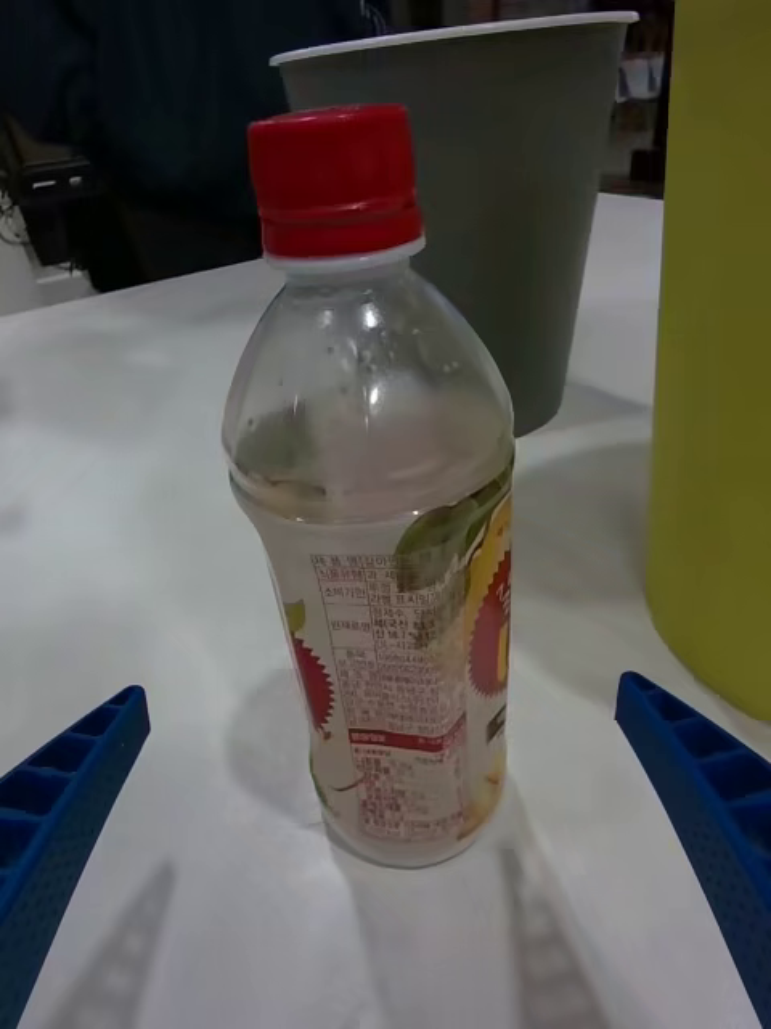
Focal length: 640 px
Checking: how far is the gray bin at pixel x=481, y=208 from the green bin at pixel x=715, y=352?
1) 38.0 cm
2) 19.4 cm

2

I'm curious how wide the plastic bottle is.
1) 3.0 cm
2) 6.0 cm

2

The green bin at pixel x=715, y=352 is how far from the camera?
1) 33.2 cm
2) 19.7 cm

2

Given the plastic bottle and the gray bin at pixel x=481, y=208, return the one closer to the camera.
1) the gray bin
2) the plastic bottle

2

